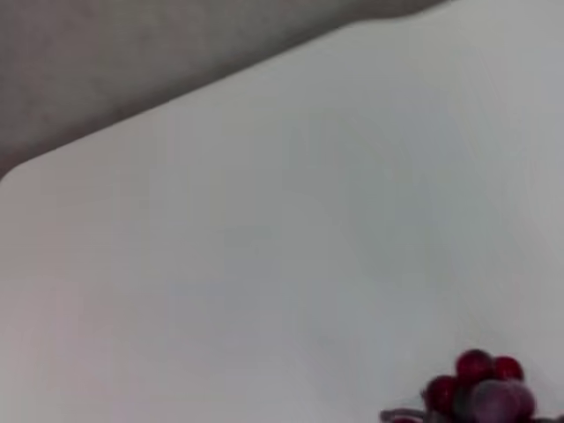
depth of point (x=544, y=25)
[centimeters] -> 41.8
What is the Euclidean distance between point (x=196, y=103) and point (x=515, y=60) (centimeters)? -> 28.2
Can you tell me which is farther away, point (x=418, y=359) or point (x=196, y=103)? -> point (x=196, y=103)
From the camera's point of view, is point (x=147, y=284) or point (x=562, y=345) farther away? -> point (x=147, y=284)
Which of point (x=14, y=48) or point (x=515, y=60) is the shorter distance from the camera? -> point (x=515, y=60)
